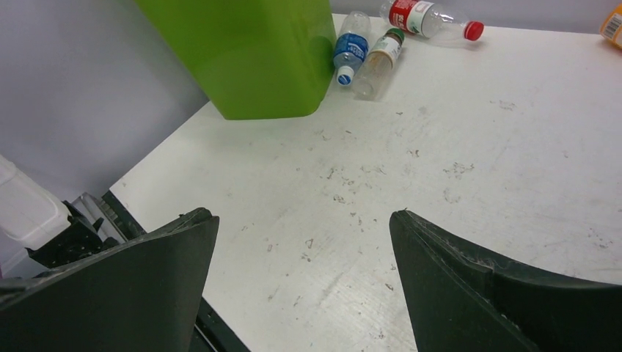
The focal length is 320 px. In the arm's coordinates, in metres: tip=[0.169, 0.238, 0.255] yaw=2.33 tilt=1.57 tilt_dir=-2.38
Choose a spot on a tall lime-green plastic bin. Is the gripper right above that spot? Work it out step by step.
Tall lime-green plastic bin: pixel (253, 45)
Spot straight below the gripper: (382, 341)
Offset right in the image ≈ -0.122 m
Offset up in the image ≈ 0.406 m
Image right, in the arm's axes = (cos(yaw), sin(yaw)) = (cos(2.33), sin(2.33)) = (-0.688, 0.725)
Image up, in the arm's axes = (-sin(yaw), cos(yaw)) = (-0.725, -0.688)
Move = offset right · image right + offset up · image up = -0.122 · (-0.688, 0.725) + 0.406 · (-0.725, -0.688) = (-0.210, -0.368) m
Target = tip + move = (0.169, 0.238) + (-0.210, -0.368) = (-0.041, -0.130) m
Distance to move = √((-0.210)² + (-0.368)²) = 0.424 m
Lined up (within 0.02 m)? 0.424 ≥ 0.02, so no
